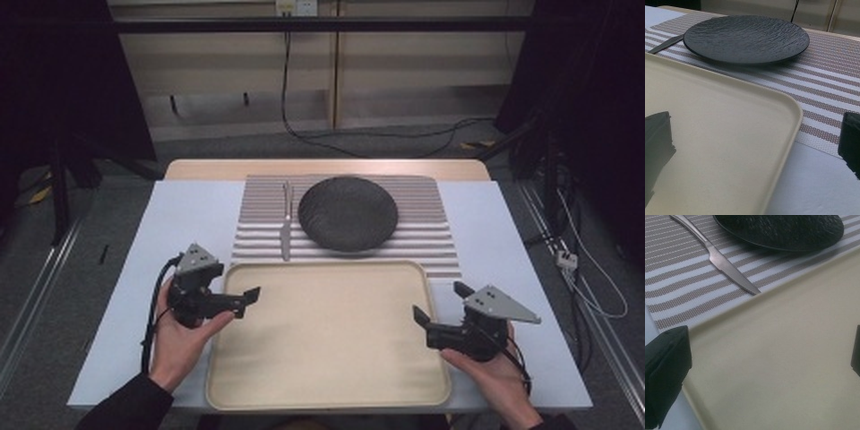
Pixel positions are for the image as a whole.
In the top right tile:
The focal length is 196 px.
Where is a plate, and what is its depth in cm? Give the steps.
Pixel: (747, 38)
Endpoints: (684, 39), (809, 39)
Size in the image = 809 - 684 = 125 px
True size ~ 20.1 cm
Depth = focal length * true size / size in the image = 196 * 20.1 / 125 = 31.5 cm
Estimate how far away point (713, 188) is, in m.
0.15
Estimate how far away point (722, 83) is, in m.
0.24
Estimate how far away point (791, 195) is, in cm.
14.4
